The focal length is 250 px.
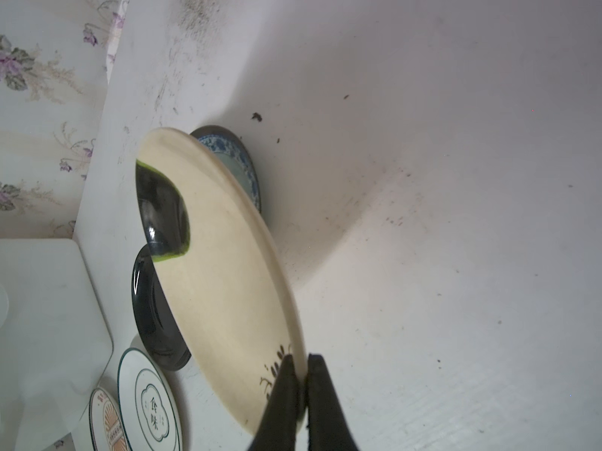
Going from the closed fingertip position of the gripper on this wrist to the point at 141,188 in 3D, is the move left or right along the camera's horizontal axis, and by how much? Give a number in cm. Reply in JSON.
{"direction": "left", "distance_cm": 9.3}

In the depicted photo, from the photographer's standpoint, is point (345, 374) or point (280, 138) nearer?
point (345, 374)

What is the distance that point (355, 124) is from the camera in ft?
0.586

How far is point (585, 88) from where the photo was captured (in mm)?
116

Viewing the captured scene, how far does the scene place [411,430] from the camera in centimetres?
17.1

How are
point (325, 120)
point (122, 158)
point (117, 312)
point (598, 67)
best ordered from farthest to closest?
point (117, 312) > point (122, 158) > point (325, 120) > point (598, 67)

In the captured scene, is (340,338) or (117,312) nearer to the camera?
(340,338)

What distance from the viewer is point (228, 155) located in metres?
0.246

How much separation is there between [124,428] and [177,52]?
521 millimetres

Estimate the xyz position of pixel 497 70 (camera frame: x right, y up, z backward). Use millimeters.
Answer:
(104, 77, -133)

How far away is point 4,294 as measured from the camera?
38.2 cm

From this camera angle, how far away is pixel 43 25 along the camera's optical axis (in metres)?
0.356

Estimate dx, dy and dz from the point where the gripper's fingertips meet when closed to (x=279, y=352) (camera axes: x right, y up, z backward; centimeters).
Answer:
(-0.9, -0.8, -2.9)

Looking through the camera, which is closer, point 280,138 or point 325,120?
point 325,120

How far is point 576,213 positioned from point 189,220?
0.644 ft

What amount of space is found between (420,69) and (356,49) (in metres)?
0.048

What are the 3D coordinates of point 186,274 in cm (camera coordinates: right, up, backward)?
(-7.3, -3.0, -16.2)

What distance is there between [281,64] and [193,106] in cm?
12.9

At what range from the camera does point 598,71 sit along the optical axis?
113 mm

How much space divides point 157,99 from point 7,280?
14.60 inches

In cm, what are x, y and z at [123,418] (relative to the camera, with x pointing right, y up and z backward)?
(-28.2, -28.8, -40.2)

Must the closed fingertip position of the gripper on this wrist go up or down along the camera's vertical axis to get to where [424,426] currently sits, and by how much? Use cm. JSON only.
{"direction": "down", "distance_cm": 7.3}

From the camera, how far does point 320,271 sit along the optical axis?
202 mm

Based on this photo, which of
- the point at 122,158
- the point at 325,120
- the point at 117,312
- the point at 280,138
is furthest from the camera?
the point at 117,312

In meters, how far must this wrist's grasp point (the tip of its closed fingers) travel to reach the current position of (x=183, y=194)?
0.099

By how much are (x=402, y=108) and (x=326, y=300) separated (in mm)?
139

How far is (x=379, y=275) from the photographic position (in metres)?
0.176
